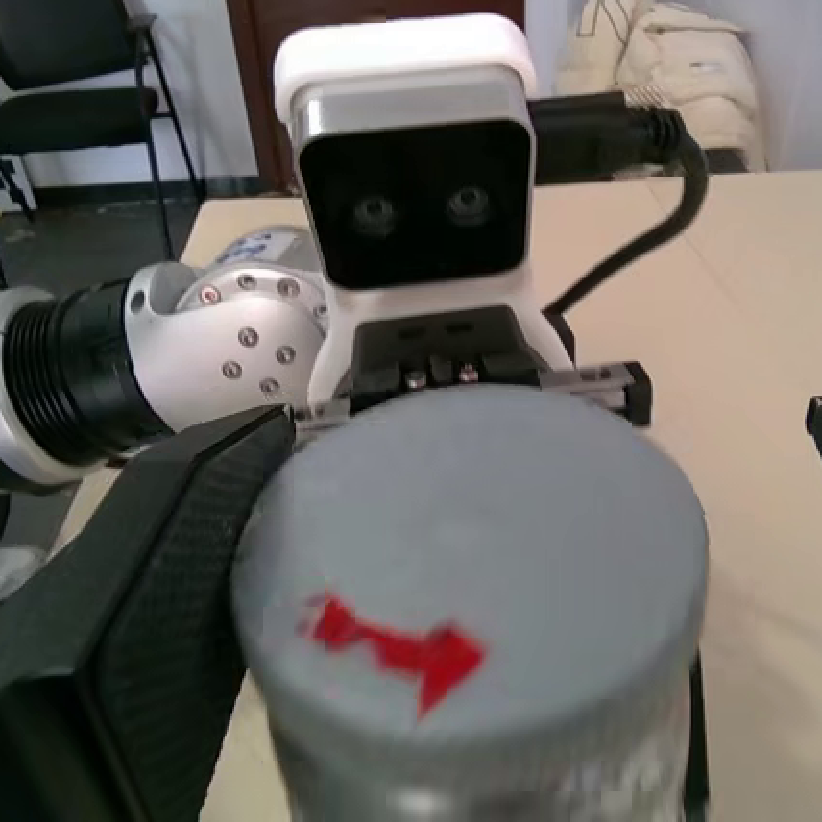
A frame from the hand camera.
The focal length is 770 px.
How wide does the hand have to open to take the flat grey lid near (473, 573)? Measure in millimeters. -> 46mm.
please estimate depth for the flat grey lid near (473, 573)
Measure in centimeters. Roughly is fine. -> 7cm.
